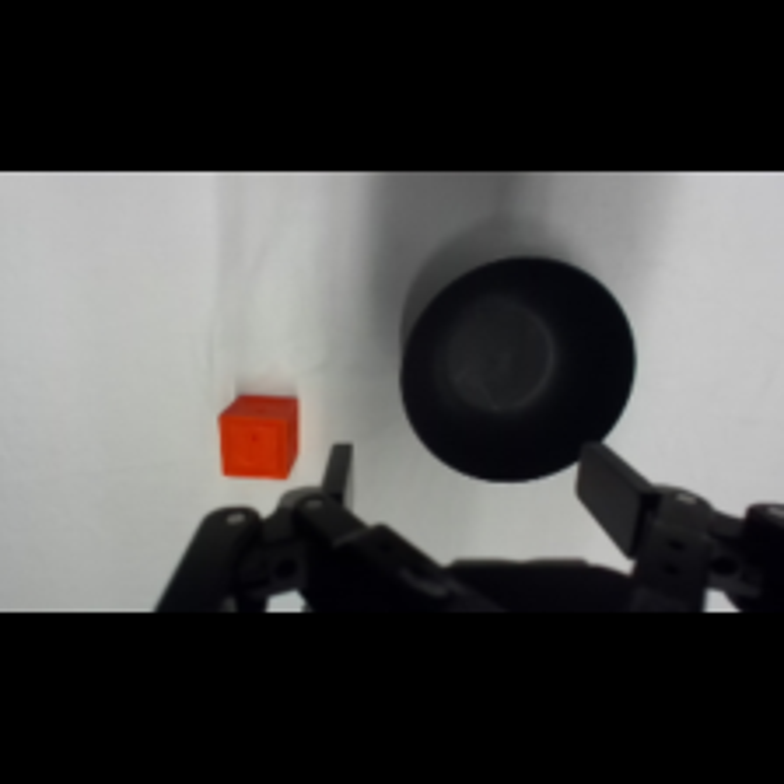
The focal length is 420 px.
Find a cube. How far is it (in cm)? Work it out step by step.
Position in the image: (260, 435)
Edge pixels: (259, 397), (259, 477)
Size in pixels = 477 - 397 = 80 px
True size ≈ 7.1 cm
Depth = focal length × true size / size in pixels = 420 × 7.1 / 80 = 37.3 cm
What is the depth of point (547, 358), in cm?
37.1
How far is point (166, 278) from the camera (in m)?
0.36
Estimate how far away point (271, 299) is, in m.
0.36
